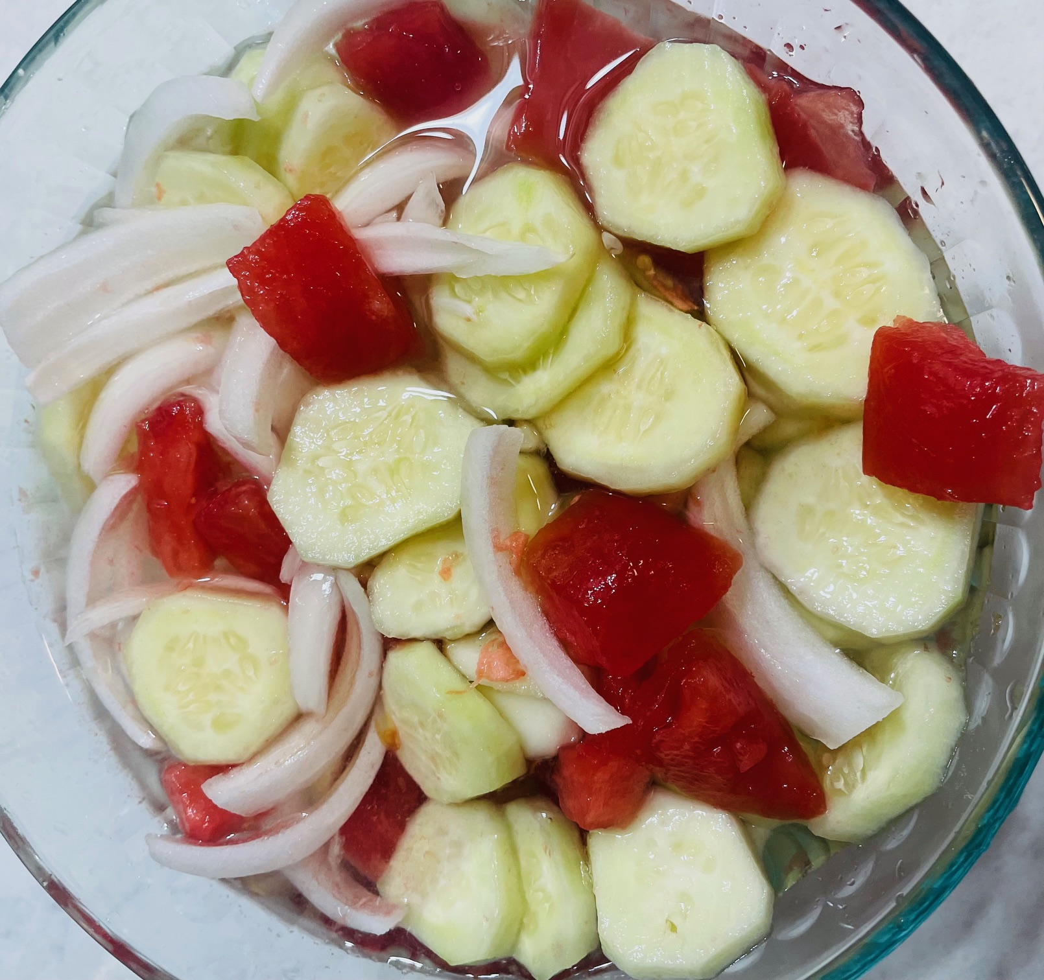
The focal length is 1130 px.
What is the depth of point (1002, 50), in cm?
28.0
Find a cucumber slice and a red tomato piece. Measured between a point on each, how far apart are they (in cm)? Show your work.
Cucumber slice: pixel (816, 293), depth ≈ 21.7 cm
Red tomato piece: pixel (624, 578), depth ≈ 21.2 cm
Difference in the image plane ≈ 6.6 cm
Depth difference = 21.7 - 21.2 = 0.5 cm
Distance = √(difference in the image plane² + depth difference²) = √(6.6² + 0.5²) = 6.6 cm
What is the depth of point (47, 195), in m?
0.27
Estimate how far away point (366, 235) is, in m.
0.23
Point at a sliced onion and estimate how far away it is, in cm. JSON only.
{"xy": [508, 586], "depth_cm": 22.4}
